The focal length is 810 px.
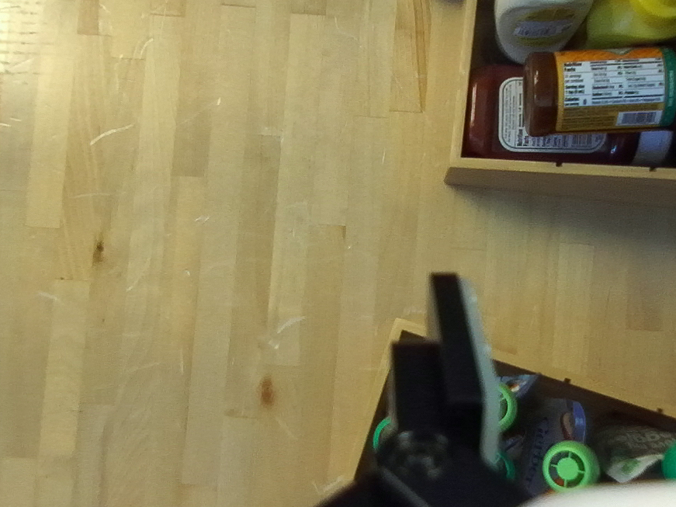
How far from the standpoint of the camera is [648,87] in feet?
1.714

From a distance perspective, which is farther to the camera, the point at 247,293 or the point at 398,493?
the point at 247,293

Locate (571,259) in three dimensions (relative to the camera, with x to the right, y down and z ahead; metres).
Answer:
(0.184, 0.005, 0.634)

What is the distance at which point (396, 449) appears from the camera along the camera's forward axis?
11.6 centimetres

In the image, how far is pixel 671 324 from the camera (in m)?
0.624

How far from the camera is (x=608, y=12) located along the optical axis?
53.5 centimetres

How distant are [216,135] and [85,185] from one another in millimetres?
111

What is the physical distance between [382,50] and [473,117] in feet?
0.379

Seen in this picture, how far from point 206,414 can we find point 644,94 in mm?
393

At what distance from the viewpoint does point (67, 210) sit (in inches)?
25.84

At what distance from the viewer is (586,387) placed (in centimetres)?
55.2

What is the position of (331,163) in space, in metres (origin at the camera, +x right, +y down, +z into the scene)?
(-0.004, -0.071, 0.651)

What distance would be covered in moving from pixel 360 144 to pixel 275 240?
0.102m

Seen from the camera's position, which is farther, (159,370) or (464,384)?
(159,370)

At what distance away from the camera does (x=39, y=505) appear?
2.076 feet

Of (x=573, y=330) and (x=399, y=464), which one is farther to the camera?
(x=573, y=330)

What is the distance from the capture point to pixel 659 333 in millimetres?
624

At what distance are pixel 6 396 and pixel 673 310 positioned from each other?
526 mm

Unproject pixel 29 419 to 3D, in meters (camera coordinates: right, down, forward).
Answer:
(-0.240, 0.130, 0.640)

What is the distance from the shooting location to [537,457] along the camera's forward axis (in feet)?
1.601

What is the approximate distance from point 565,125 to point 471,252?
13.9 centimetres
